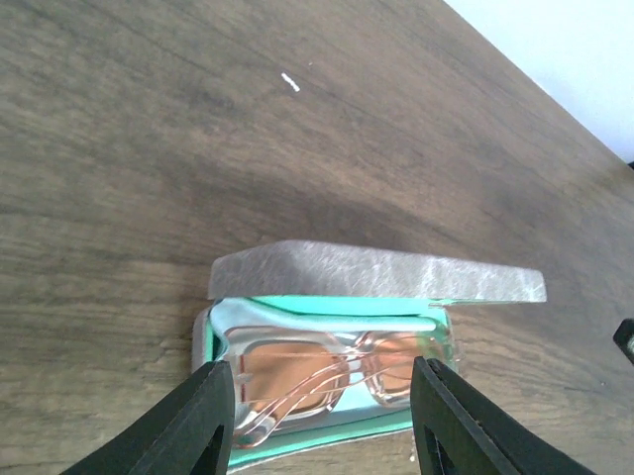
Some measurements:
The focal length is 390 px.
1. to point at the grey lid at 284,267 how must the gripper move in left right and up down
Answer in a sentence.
The horizontal and vertical correction to target the grey lid at 284,267 is 11 mm left and 18 mm up.
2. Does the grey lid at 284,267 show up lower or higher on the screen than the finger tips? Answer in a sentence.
In the photo, the grey lid at 284,267 appears higher than the finger tips.
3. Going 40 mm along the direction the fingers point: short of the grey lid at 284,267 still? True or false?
false
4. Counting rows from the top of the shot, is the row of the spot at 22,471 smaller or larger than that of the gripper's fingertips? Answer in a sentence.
The row number is larger for the spot at 22,471.
